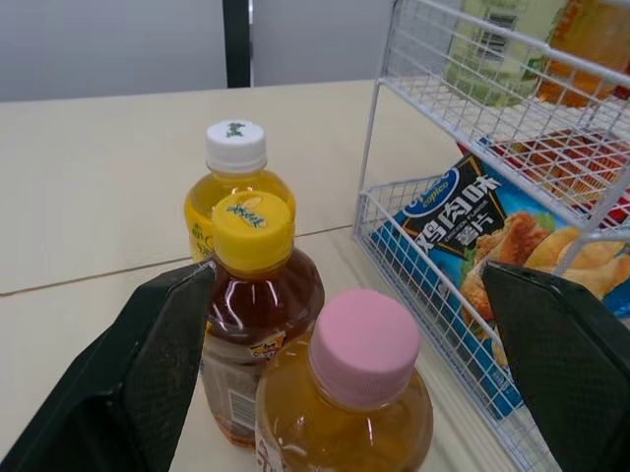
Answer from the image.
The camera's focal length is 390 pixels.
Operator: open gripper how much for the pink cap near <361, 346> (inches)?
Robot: roughly 1 inch
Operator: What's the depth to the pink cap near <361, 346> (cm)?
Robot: About 10 centimeters.
